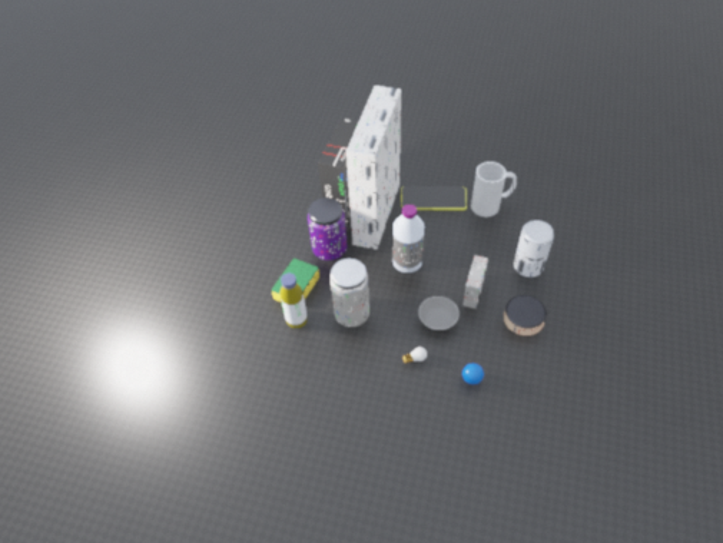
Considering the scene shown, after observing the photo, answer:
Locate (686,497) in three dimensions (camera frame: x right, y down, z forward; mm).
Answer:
(577, 402, 1112)

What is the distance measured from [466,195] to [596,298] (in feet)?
1.326

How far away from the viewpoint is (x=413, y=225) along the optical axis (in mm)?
1342

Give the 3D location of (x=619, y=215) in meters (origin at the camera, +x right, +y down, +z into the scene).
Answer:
(0.620, -0.134, 1.528)

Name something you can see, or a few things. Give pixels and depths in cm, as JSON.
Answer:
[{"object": "can", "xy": [524, 315], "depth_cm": 131.9}, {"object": "jar", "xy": [350, 292], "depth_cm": 125.6}, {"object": "box", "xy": [476, 281], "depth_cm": 132.8}]

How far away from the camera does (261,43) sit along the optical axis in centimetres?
202.4

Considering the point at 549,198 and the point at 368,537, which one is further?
the point at 549,198

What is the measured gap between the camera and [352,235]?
1474mm

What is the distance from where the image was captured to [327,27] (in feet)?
6.777

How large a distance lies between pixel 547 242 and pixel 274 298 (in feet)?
1.976

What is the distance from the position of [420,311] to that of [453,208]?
328 mm

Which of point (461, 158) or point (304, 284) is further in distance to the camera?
point (461, 158)

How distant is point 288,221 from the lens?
5.100 ft

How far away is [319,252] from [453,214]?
0.346m

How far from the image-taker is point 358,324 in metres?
1.351

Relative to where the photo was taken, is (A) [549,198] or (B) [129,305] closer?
(B) [129,305]

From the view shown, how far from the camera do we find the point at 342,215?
140.3cm

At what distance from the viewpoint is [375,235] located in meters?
1.451
